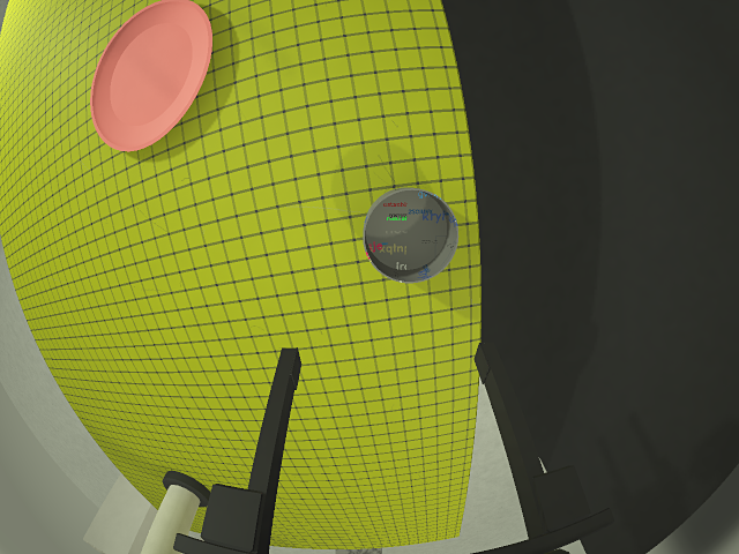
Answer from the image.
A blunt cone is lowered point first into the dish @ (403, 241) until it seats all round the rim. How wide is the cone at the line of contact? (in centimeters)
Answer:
About 7 centimetres.
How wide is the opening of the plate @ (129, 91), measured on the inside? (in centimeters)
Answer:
About 14 centimetres.
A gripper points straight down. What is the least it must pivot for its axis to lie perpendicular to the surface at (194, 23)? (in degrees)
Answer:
About 21 deg.
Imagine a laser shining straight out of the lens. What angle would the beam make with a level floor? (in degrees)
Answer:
About 71 deg.
